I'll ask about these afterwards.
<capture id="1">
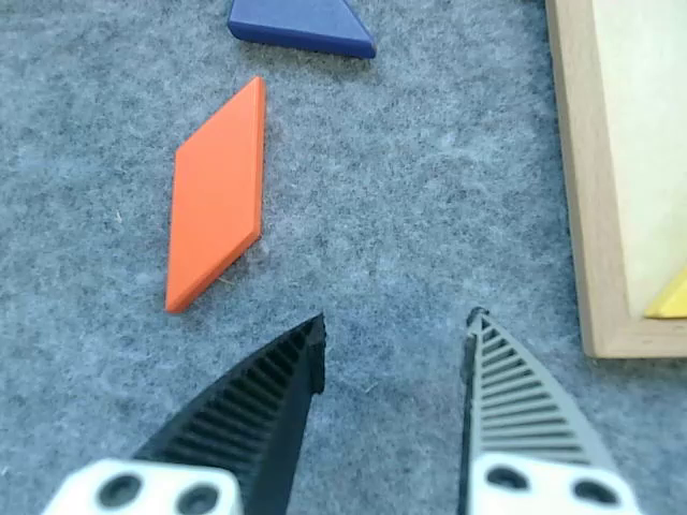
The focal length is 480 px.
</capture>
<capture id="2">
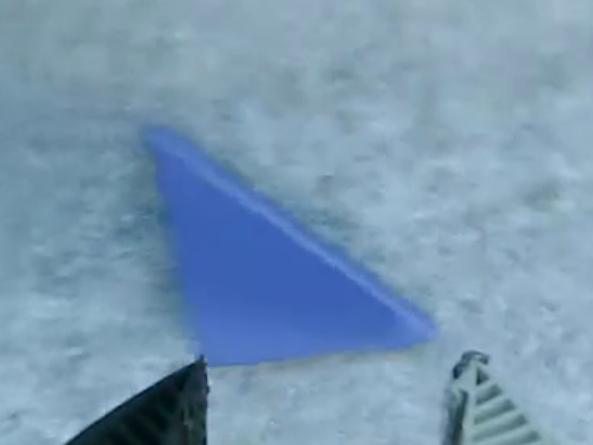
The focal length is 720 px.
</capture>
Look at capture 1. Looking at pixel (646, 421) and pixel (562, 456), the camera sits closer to pixel (562, 456).
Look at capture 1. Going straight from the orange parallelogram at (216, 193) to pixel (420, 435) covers 8.8 centimeters.
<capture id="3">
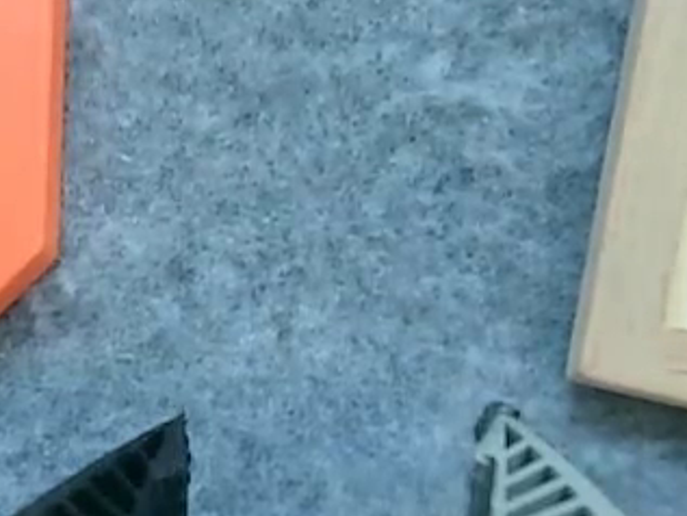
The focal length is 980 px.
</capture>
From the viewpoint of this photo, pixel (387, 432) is 13.6 centimeters away.
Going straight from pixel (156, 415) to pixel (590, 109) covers 7.5 centimeters.
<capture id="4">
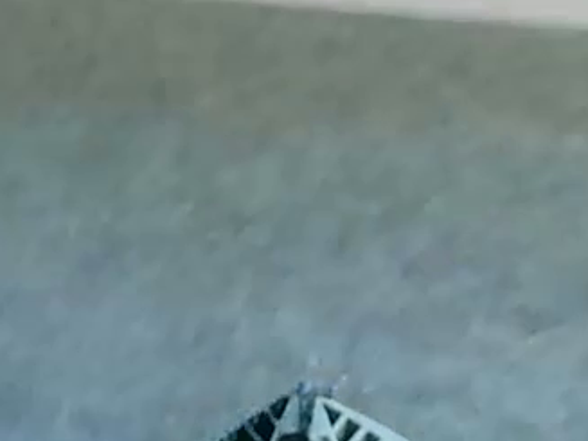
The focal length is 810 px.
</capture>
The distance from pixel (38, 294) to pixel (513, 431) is 16.0 centimeters.
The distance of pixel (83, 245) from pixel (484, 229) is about 14.7 centimeters.
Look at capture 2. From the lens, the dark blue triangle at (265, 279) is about 13.6 centimeters away.
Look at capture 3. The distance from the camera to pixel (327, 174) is 14.3 centimeters.
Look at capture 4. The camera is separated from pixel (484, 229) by 30.2 centimeters.
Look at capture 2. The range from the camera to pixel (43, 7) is 12.1 centimeters.
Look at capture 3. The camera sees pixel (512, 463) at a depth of 11.1 centimeters.
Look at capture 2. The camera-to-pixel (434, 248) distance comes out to 13.7 centimeters.
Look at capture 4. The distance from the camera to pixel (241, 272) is 28.3 centimeters.
